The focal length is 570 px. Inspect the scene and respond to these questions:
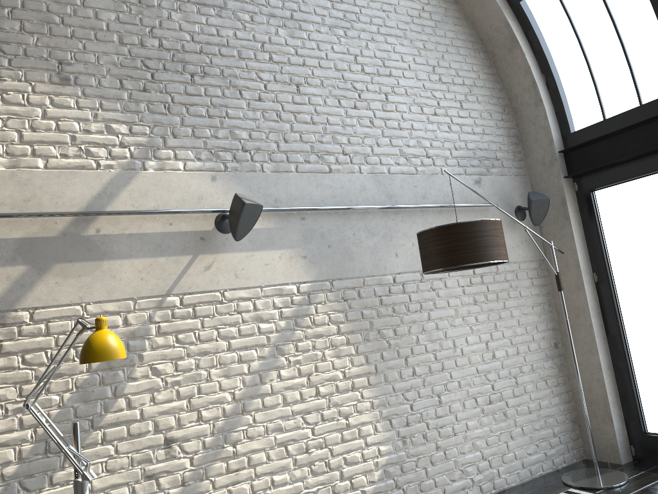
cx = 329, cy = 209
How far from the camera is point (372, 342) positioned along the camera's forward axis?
4.10 meters

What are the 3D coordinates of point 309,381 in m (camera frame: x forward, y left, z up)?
(3.79, 0.13, -1.14)

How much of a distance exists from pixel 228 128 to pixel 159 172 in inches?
23.3

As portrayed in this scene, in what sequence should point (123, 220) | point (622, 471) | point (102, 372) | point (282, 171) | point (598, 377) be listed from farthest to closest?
point (598, 377), point (622, 471), point (282, 171), point (123, 220), point (102, 372)

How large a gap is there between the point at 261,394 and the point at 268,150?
164 cm

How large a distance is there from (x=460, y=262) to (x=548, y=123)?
230 centimetres

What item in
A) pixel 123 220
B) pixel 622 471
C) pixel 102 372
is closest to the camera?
pixel 102 372

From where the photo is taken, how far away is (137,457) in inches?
125

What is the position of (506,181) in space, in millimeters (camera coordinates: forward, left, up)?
(5148, -1603, 256)

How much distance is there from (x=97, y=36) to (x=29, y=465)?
8.23 ft

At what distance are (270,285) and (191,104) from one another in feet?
4.34

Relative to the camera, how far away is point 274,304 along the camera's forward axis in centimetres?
379

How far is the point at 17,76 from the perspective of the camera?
10.9 ft

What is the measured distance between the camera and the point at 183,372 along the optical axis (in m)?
3.41

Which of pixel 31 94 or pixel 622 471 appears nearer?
pixel 31 94

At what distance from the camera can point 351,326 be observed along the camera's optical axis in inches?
159

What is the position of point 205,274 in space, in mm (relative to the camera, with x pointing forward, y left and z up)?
(3600, 783, -407)

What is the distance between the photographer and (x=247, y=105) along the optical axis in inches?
159

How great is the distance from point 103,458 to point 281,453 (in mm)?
1063

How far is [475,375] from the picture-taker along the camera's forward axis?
14.7ft

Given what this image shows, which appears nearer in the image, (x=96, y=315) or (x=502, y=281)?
(x=96, y=315)

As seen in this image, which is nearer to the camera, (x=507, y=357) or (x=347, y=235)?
(x=347, y=235)

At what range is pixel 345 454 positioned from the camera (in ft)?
12.5
